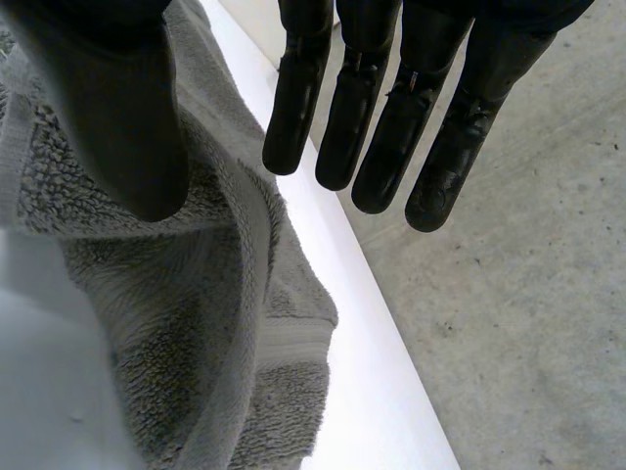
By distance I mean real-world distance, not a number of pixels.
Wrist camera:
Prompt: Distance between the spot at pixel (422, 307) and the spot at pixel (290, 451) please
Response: 19.5 inches

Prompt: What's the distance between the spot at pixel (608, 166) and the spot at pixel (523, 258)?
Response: 7.3 inches

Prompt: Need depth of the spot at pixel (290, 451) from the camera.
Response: 7.4 inches

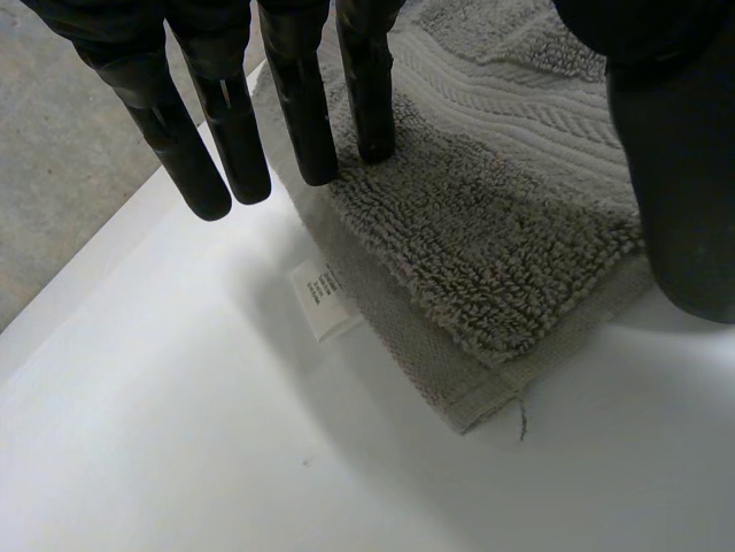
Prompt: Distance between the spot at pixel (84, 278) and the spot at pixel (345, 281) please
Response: 13.9 inches

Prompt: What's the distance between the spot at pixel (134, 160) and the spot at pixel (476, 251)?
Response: 17.8 inches

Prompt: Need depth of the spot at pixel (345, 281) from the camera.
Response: 6.4 inches

